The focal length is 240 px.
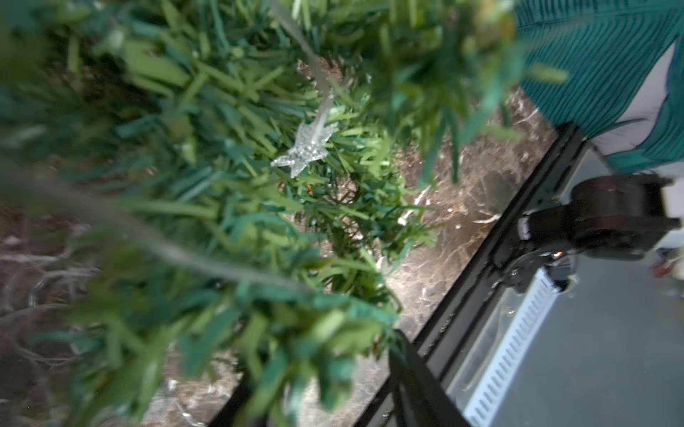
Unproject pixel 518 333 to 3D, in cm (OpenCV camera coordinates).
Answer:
(26.9, 17.5, 35.2)

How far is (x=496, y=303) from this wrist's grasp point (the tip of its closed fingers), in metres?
0.360

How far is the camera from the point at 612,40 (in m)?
0.419

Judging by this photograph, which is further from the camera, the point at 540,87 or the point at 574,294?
the point at 540,87

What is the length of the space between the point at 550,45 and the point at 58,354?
0.844 m

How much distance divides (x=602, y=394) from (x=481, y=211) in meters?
0.312

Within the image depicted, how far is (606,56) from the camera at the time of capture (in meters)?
0.434

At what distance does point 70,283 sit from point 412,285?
1.216ft

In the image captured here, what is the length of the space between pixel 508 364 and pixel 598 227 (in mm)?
204

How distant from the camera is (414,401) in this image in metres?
0.068

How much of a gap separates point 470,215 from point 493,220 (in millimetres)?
46

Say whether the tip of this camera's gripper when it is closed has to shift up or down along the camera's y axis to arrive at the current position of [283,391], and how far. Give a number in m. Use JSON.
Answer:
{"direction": "up", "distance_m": 0.018}

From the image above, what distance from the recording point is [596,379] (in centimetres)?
36.9

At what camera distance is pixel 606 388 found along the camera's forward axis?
0.370m

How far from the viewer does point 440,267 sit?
34.3 centimetres

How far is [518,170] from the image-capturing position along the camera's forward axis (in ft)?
1.437

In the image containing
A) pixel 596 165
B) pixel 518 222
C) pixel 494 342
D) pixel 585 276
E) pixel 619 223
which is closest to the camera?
pixel 619 223

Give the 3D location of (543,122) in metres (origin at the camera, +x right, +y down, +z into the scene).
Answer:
(0.428, -0.164, 0.493)

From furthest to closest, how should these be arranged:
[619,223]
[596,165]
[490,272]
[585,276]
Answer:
1. [596,165]
2. [585,276]
3. [490,272]
4. [619,223]

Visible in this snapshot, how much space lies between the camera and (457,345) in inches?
12.77

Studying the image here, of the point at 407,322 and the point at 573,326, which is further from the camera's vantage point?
the point at 573,326

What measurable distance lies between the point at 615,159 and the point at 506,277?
0.414m

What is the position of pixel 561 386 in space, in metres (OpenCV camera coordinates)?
(0.330, 0.246, 0.349)

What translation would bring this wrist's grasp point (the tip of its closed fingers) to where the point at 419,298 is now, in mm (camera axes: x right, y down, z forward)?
(112, 64, 227)

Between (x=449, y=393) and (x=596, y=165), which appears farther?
(x=596, y=165)

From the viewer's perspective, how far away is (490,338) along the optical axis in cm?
33.8

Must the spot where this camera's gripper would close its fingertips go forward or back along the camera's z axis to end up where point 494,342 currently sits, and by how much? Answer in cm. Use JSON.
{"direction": "forward", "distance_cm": 24.2}
